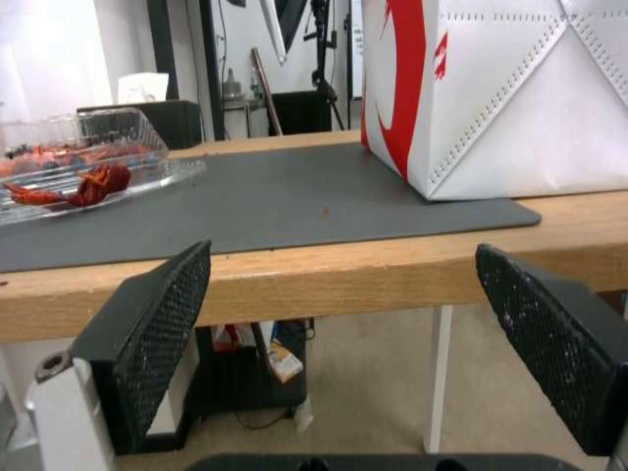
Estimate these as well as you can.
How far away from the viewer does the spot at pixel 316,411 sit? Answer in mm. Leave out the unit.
1157
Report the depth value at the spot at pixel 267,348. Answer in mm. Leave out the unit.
1242
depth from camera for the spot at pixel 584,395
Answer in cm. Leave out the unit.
7.3
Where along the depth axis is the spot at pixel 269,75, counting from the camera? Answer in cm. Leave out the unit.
268.4
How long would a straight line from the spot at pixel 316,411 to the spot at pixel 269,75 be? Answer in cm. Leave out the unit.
218.0
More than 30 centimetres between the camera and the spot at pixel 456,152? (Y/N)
N
